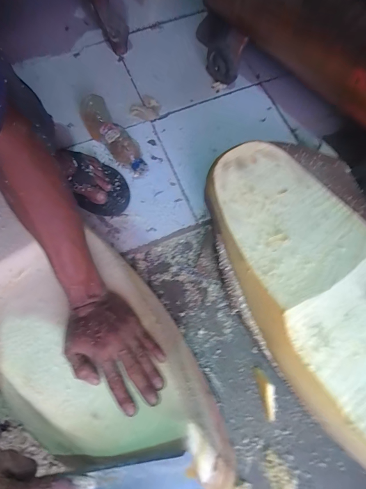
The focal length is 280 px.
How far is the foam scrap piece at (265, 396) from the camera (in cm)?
49.5
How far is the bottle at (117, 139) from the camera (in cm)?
63.3
